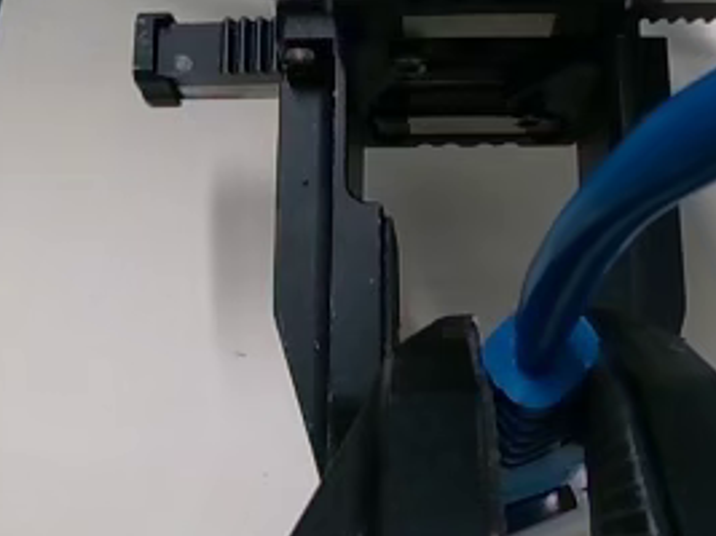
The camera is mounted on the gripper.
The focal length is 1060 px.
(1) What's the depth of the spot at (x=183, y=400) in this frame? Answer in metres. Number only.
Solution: 0.171
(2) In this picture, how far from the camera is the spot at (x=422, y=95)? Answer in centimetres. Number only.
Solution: 14.5
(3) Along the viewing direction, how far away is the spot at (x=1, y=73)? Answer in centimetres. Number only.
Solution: 22.2
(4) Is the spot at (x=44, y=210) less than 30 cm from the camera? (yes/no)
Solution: Yes.
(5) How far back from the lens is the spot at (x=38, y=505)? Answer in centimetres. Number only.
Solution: 16.3
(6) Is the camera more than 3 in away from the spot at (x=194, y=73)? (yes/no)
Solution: Yes.
